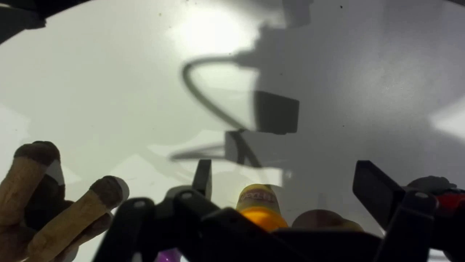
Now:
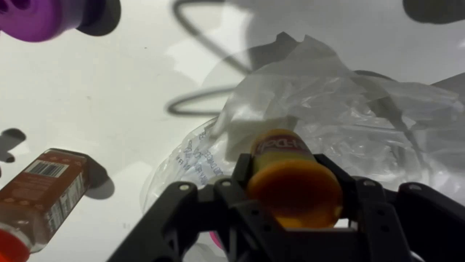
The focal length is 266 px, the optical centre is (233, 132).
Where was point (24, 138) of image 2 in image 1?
out of view
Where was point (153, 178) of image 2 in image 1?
out of view
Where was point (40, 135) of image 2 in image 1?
out of view
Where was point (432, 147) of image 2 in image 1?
out of view
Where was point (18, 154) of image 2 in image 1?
out of view
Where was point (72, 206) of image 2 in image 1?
out of view
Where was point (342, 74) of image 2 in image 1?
out of view
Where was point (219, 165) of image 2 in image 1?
out of view
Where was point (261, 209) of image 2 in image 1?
on the gripper
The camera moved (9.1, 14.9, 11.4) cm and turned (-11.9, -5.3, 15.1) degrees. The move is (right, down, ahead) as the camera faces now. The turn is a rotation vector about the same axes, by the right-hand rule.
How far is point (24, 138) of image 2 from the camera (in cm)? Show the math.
Match in image 1: out of view, so can't triangulate
Depth by eye ≈ 26.6 cm
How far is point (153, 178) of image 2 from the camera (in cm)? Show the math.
Match in image 1: out of view, so can't triangulate
Depth by eye ≈ 27.0 cm
